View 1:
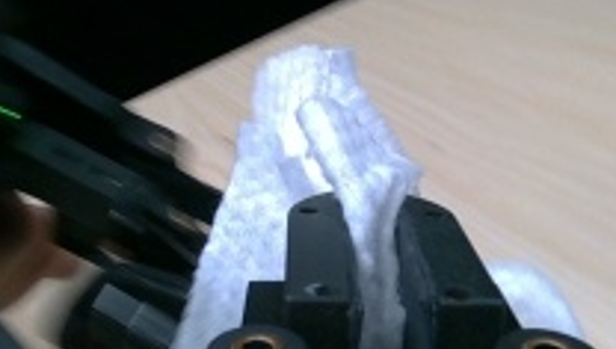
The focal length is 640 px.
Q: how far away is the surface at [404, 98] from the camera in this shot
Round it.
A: 42 centimetres
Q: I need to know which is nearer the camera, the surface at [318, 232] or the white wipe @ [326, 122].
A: the surface at [318, 232]
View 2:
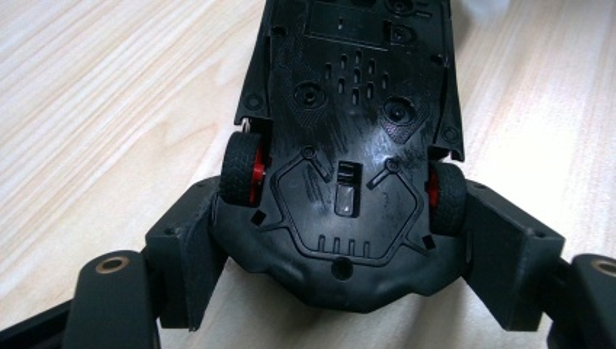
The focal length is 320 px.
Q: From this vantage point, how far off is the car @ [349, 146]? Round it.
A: 8 centimetres
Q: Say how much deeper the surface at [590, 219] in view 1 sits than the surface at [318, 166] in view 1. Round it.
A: 18 centimetres
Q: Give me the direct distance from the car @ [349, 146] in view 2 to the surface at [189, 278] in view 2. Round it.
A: 5 centimetres
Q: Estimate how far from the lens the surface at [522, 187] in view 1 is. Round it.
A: 33 centimetres
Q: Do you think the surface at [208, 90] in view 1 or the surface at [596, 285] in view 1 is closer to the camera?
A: the surface at [596, 285] in view 1
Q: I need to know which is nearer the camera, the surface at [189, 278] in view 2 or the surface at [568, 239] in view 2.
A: the surface at [189, 278] in view 2
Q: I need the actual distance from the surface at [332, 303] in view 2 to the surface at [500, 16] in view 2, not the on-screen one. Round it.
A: 16 centimetres
